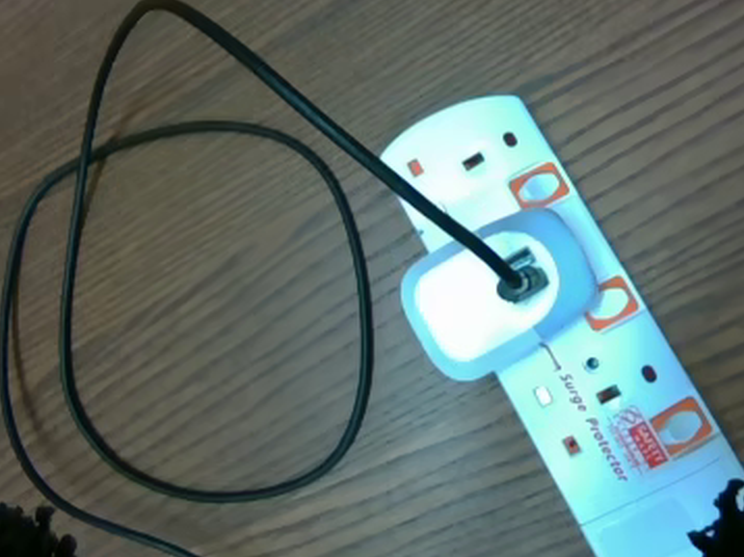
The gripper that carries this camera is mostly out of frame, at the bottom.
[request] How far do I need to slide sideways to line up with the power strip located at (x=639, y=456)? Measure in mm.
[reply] 99 mm to the right
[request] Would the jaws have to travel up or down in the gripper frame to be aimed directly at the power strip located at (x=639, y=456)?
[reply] down
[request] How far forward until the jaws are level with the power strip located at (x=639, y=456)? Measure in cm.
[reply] 14.0 cm
